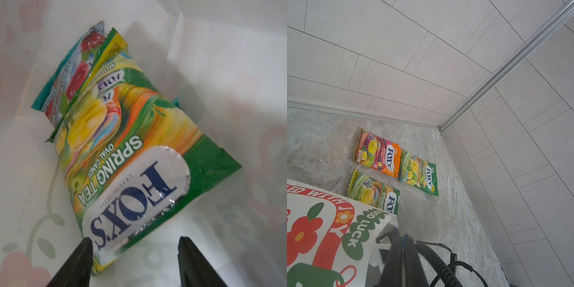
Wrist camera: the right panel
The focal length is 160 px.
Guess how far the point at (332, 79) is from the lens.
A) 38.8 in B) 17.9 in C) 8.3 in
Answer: B
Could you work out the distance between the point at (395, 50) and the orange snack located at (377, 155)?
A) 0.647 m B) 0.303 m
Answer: B
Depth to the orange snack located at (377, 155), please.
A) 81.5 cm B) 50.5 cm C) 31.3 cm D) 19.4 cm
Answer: B
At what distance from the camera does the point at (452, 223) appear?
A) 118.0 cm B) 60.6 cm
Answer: B
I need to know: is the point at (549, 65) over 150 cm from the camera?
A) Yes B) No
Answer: B
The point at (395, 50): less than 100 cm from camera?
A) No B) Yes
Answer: B
